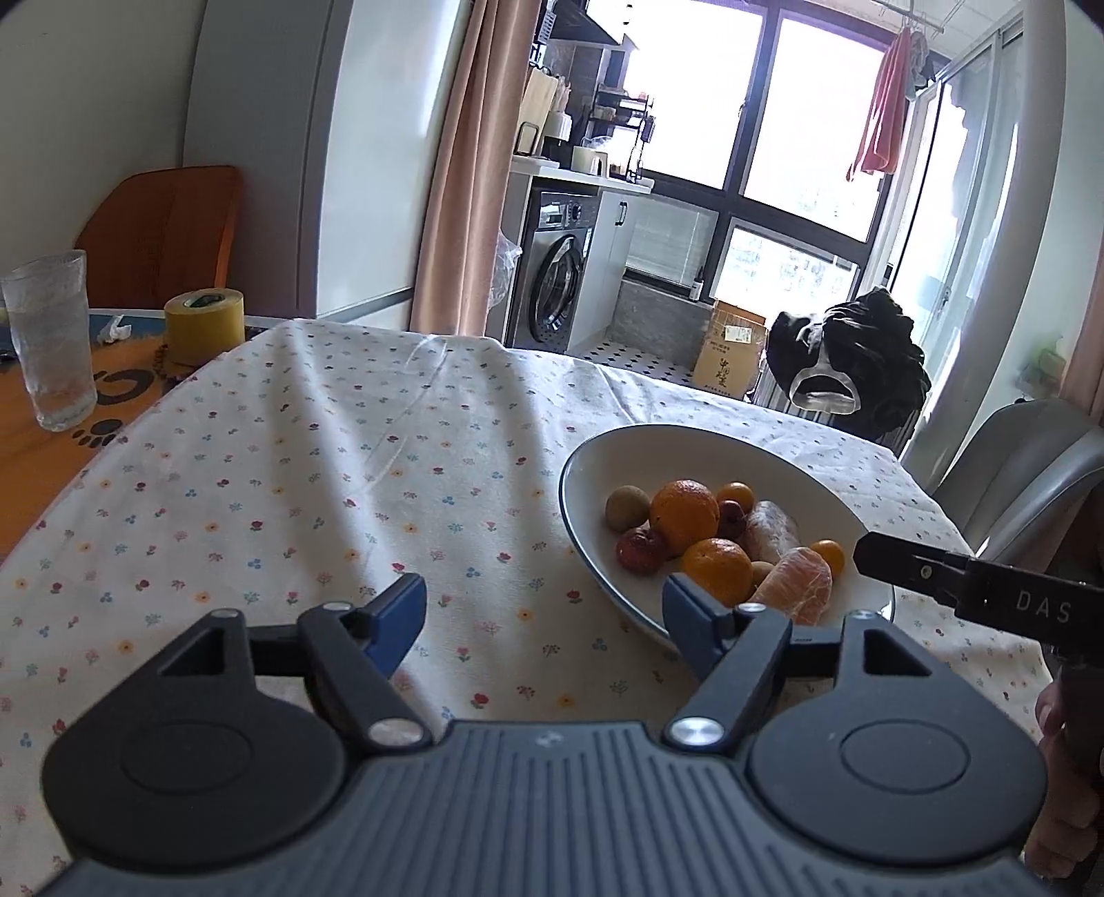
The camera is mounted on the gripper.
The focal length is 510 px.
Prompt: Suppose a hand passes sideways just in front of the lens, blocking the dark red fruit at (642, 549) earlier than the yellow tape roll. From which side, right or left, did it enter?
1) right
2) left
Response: 1)

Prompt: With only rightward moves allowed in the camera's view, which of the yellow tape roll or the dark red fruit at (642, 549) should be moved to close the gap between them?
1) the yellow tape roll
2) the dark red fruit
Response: 1)

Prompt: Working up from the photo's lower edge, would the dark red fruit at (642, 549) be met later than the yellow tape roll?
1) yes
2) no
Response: 2)

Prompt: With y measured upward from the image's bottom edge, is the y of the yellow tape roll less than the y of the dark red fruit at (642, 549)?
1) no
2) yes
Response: 1)

